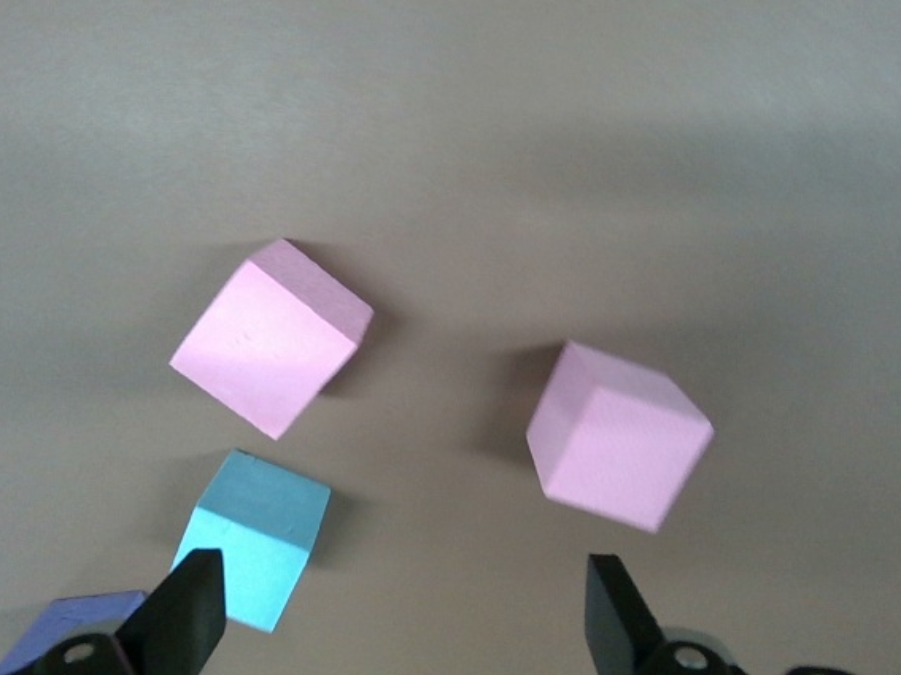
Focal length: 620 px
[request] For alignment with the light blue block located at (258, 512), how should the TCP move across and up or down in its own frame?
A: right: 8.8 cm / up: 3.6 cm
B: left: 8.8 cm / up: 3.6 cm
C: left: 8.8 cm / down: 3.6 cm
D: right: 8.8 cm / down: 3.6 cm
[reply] C
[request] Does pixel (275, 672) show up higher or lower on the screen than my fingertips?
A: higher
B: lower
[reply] B
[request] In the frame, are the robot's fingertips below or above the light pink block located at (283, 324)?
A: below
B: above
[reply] A
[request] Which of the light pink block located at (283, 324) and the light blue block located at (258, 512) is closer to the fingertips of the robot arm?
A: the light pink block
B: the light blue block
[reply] A
